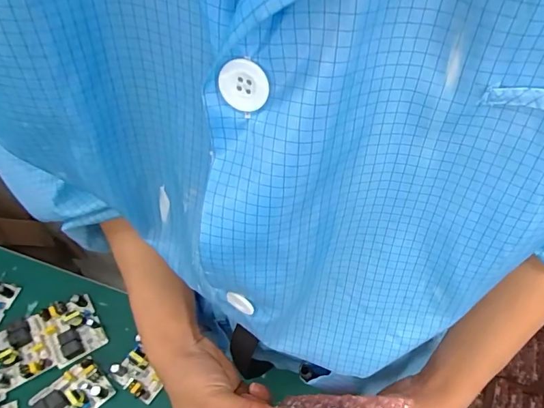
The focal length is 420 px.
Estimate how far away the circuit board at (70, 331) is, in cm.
52.9
